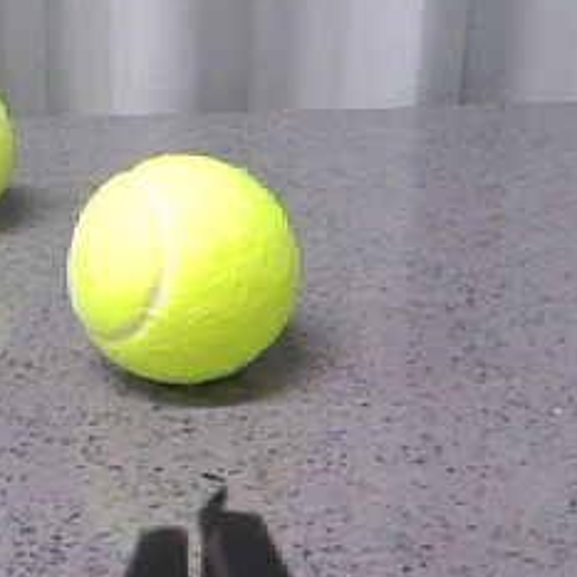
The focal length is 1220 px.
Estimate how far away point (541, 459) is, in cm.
31.8
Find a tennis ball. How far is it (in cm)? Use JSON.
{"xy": [184, 246], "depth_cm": 32.5}
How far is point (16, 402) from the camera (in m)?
0.347
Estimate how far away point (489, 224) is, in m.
0.483
